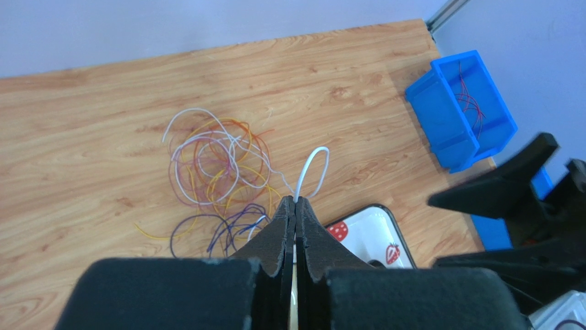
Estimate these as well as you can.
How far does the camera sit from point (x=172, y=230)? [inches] That's 18.5 inches.
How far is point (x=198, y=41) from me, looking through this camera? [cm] Roughly 54.5 centimeters.
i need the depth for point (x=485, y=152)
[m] Somewhere near 0.676 meters.
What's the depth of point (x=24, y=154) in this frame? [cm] That's 43.0 centimeters.
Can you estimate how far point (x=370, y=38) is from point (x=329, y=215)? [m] It's about 0.455 meters.
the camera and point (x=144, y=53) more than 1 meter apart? nope
